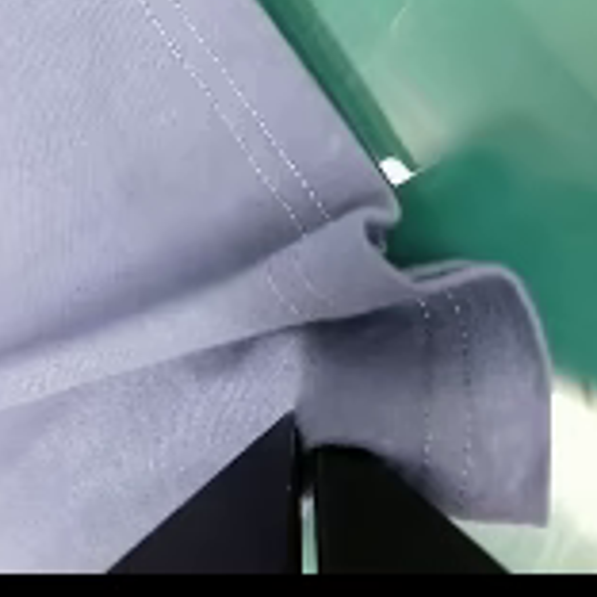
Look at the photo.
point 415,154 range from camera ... 0.171 m
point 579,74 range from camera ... 0.158 m
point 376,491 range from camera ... 0.128 m
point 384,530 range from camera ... 0.116 m
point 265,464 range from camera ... 0.137 m
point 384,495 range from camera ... 0.127 m
